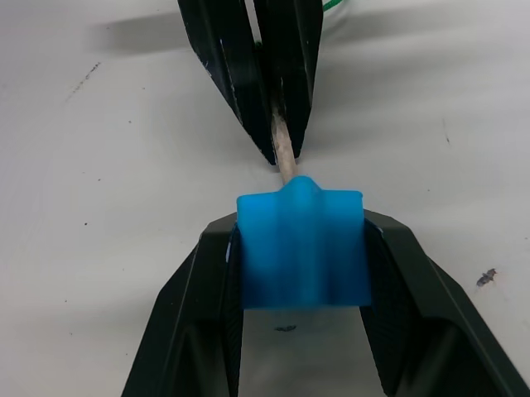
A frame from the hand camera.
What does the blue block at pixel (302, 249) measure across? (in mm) 29 millimeters
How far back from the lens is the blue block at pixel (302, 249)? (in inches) 2.9 inches
